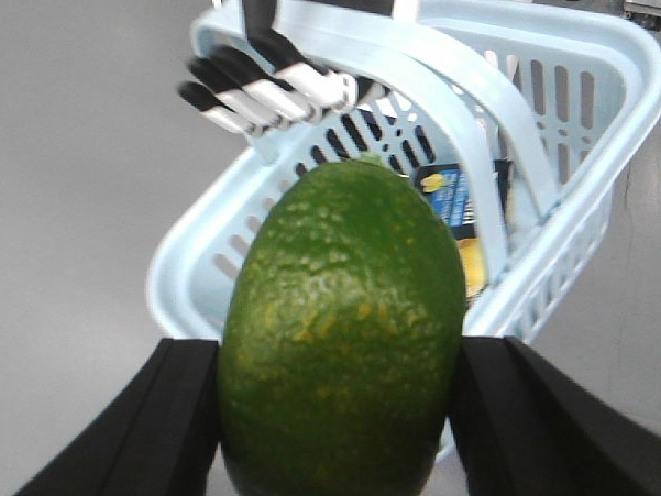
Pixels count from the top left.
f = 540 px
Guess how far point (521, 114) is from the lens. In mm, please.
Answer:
Approx. 271 mm
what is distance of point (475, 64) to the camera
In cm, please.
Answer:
Approx. 27.0 cm
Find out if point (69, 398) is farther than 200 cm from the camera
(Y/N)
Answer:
N
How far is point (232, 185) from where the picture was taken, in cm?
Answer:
Approx. 40.4 cm
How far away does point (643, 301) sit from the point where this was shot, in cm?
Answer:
Approx. 106.8 cm
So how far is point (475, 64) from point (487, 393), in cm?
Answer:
Approx. 21.1 cm
